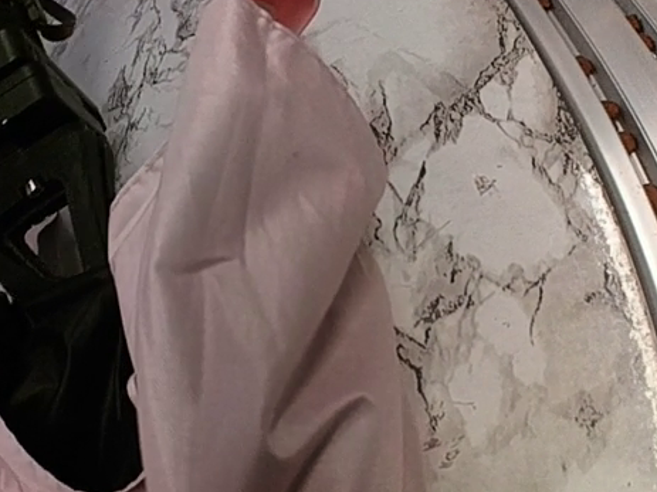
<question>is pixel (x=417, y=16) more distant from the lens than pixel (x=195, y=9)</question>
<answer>no</answer>
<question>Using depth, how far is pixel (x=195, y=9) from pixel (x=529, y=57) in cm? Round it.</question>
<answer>roughly 21 centimetres</answer>
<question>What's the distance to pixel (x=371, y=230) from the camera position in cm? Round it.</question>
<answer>roughly 15 centimetres</answer>
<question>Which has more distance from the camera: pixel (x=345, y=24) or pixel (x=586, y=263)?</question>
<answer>pixel (x=345, y=24)</answer>
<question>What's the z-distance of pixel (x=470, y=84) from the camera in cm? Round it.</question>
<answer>roughly 16 centimetres</answer>
